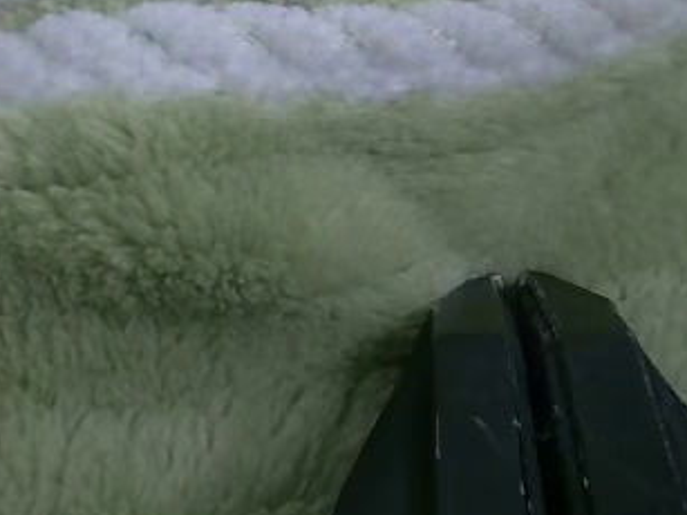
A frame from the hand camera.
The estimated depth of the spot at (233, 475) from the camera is 8 centimeters.
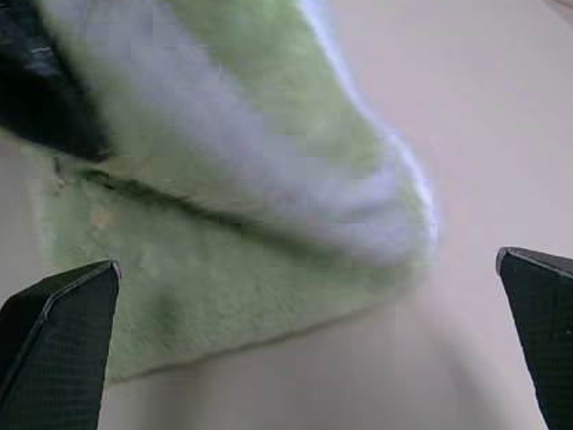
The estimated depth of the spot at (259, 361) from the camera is 15 centimeters.
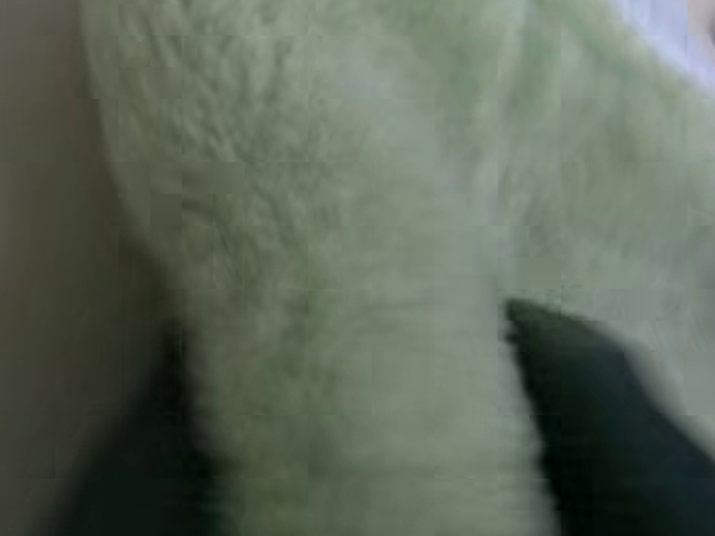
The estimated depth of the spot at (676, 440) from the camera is 7 centimeters.
